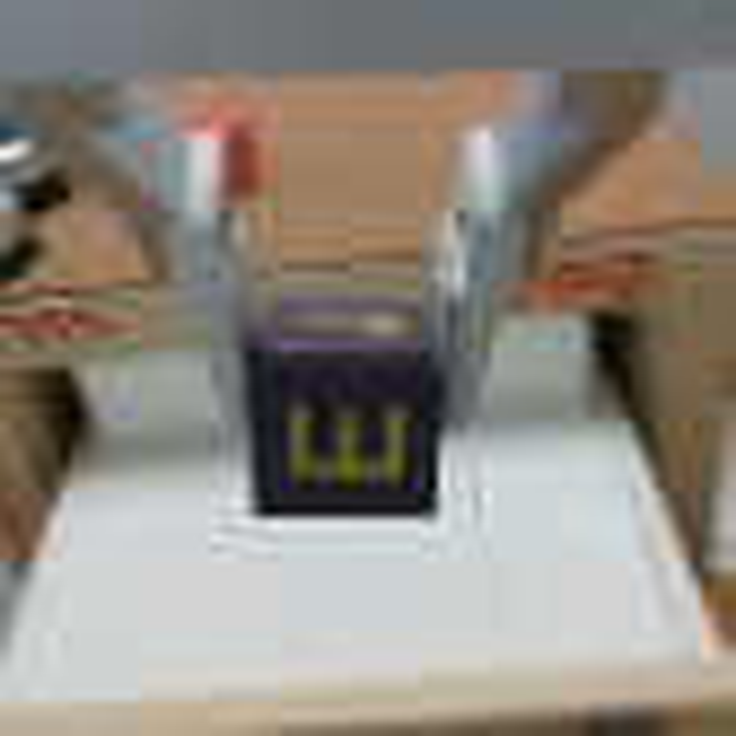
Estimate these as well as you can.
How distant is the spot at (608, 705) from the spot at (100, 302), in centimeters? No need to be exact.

Roughly 28 cm

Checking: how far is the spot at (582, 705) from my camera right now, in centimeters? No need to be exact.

Roughly 28 cm

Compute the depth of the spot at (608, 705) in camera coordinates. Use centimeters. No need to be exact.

Roughly 28 cm

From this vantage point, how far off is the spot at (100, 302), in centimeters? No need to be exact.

Roughly 43 cm

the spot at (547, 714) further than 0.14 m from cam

Yes

